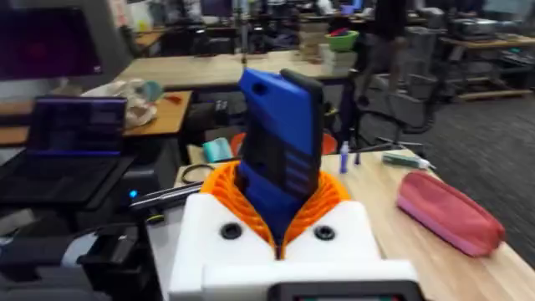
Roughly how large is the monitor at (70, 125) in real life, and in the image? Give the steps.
True span ~ 29.7 cm
Edges: (31, 125), (123, 126)
Apparent span = sqrt((123 - 31)**2 + (126 - 125)**2) = 92 px
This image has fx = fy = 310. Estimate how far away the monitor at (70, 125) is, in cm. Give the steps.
Distance from the camera = focal length * true span / apparent span = 310 * 29.7 / 92 = 100.1 cm
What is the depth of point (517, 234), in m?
1.662
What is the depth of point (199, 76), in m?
2.122
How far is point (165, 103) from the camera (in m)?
1.607
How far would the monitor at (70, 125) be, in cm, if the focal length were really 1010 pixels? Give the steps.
Distance from the camera = focal length * true span / apparent span = 1010 * 29.7 / 92 = 326.1 cm
